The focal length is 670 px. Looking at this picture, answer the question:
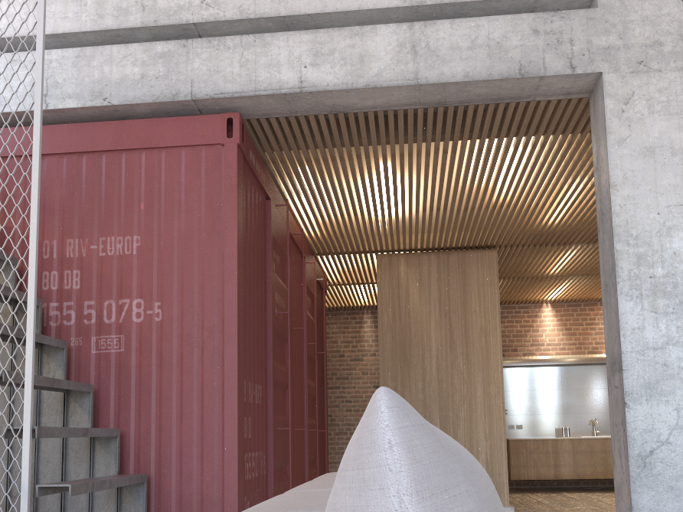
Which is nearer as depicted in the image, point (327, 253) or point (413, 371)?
point (413, 371)

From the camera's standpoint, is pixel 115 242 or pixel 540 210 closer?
pixel 115 242

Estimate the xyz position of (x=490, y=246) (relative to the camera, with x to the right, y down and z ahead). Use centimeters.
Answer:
(185, -11, 842)

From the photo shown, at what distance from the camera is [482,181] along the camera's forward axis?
634 centimetres

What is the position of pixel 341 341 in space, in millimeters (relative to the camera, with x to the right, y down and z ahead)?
(-7, 1561, 12190)

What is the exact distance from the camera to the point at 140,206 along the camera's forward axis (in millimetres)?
4774

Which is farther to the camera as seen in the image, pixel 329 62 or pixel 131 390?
pixel 329 62

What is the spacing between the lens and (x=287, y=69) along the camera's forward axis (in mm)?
4781

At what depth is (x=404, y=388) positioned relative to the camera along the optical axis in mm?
7955

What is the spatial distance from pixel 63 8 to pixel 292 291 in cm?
308

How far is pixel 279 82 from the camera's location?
4.76 meters

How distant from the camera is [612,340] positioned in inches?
167

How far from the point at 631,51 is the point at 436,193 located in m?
2.93

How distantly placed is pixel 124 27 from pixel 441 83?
2243 millimetres

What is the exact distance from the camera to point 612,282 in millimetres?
4253

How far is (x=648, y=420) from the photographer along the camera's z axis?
12.9ft

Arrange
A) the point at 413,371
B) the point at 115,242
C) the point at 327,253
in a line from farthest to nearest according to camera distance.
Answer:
the point at 327,253, the point at 413,371, the point at 115,242

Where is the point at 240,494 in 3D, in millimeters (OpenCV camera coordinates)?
(-663, 1557, 4236)

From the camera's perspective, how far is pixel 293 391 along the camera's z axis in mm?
6581

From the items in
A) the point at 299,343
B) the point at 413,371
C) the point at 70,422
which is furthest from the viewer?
the point at 413,371

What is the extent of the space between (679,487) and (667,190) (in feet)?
6.01

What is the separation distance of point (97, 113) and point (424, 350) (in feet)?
15.2

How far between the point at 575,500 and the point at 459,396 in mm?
2786
